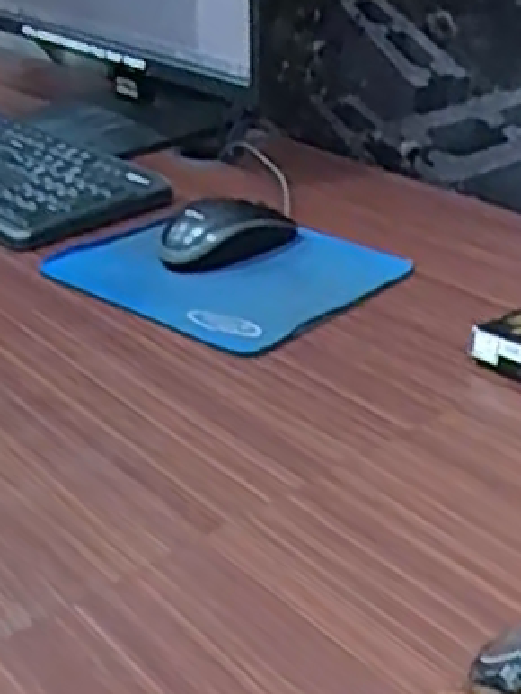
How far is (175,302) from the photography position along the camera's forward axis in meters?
0.73

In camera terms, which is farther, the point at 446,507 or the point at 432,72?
the point at 432,72

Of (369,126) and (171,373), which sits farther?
(369,126)

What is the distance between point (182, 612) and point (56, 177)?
545 mm

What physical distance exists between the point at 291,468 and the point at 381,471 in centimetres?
4.6

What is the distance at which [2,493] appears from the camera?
557mm

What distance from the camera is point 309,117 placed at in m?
1.07

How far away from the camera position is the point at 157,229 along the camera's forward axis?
838 millimetres

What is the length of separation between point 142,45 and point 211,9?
0.15 metres

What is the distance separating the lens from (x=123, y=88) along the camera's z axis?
113.5 centimetres

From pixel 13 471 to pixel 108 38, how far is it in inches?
24.61

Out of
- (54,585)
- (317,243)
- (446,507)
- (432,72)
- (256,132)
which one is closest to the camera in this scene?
(54,585)

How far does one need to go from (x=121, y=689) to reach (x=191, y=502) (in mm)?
124

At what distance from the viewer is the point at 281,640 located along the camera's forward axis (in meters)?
0.46

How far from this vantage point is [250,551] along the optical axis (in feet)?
1.68

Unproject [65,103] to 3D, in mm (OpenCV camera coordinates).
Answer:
(-196, -243, 1105)

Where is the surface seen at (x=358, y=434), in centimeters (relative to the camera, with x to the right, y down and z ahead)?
(5.3, 4.7, 59.3)

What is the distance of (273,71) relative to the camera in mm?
1085

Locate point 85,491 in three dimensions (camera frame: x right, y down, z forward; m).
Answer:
(-0.089, 0.074, 0.555)

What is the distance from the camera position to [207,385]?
2.112 feet

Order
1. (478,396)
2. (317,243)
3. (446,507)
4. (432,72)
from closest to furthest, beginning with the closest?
1. (446,507)
2. (478,396)
3. (317,243)
4. (432,72)

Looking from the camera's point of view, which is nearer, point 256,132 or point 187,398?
point 187,398

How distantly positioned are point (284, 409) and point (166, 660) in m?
0.20
